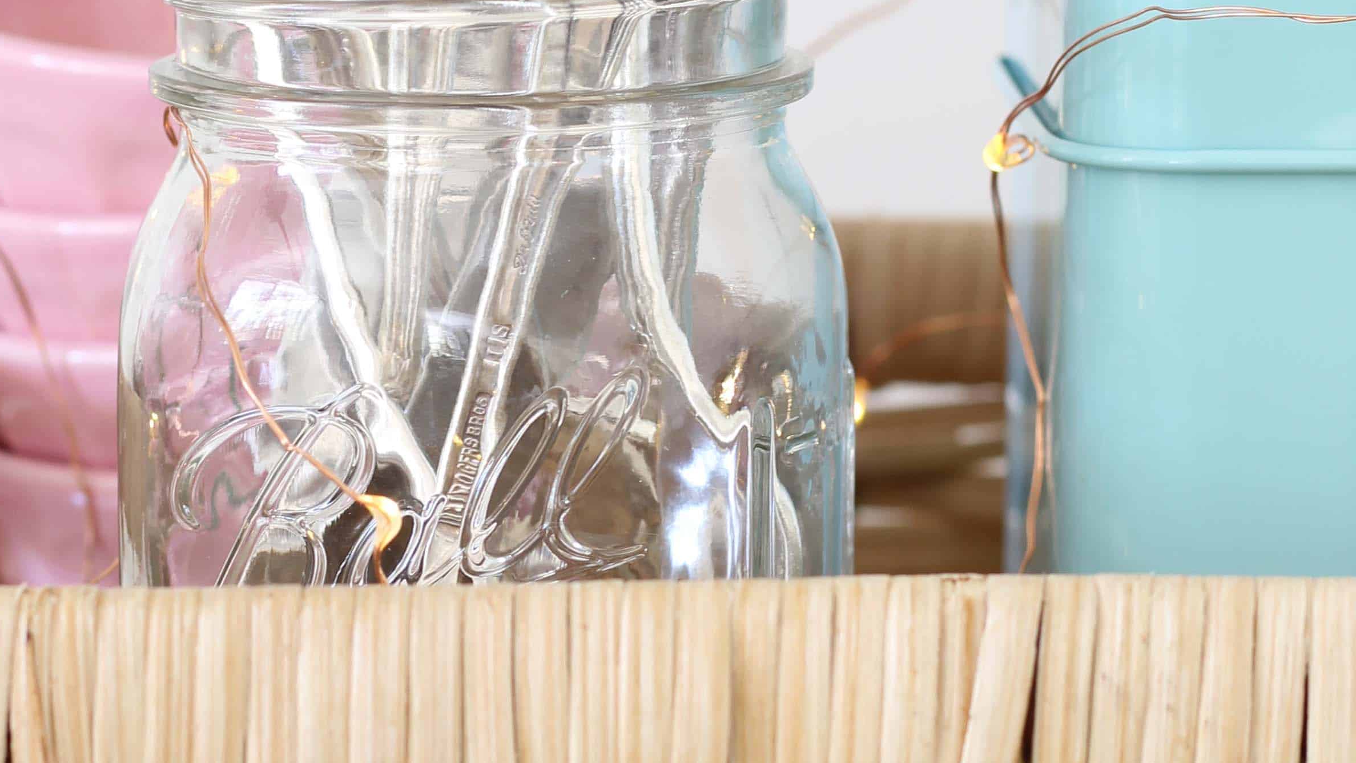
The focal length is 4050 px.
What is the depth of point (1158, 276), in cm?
46.0
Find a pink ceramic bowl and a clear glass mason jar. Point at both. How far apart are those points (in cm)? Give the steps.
Pink ceramic bowl: pixel (55, 77), depth ≈ 55.7 cm
Clear glass mason jar: pixel (481, 266), depth ≈ 44.8 cm
Offset in the image plane ≈ 5.9 cm
Depth offset = 55.7 − 44.8 = 10.9 cm
Distance = √(offset in the image plane² + depth offset²) = √(5.9² + 10.9²) = 12.4 cm
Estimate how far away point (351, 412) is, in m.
0.448
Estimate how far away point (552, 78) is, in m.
0.439
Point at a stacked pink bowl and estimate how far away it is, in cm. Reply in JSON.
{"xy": [55, 237], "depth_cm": 56.4}
